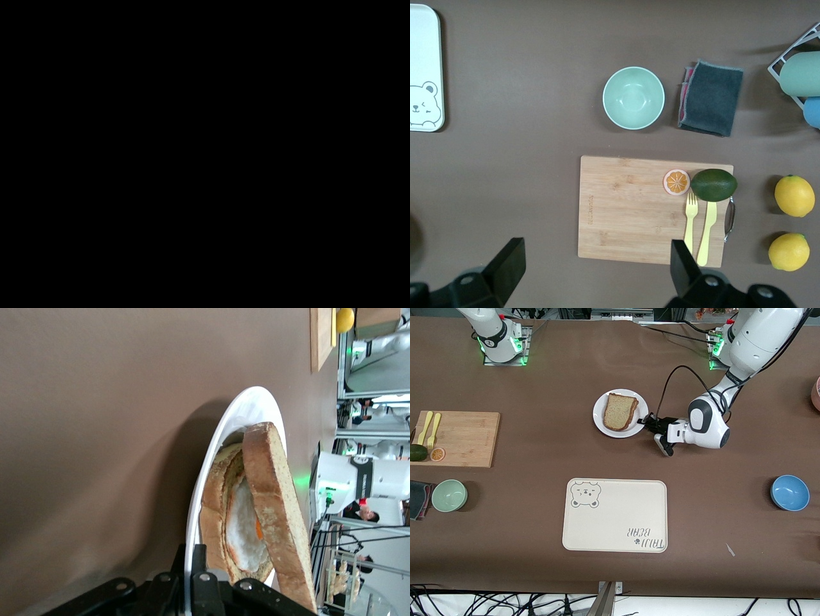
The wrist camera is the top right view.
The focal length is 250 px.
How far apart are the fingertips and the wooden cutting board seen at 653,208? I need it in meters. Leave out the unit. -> 0.398
